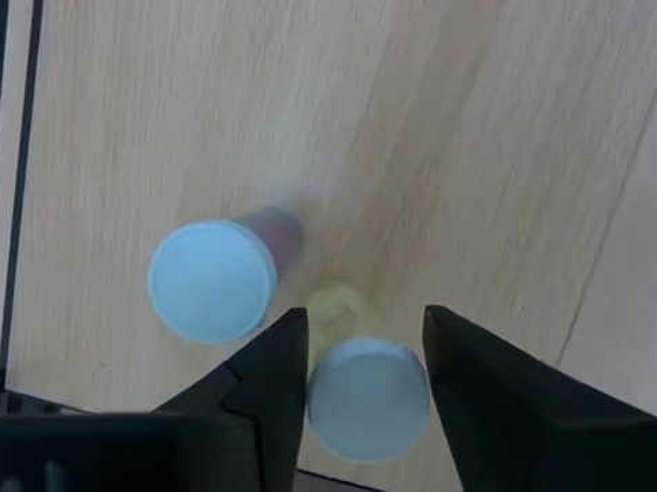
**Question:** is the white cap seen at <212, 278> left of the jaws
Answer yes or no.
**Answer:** Yes

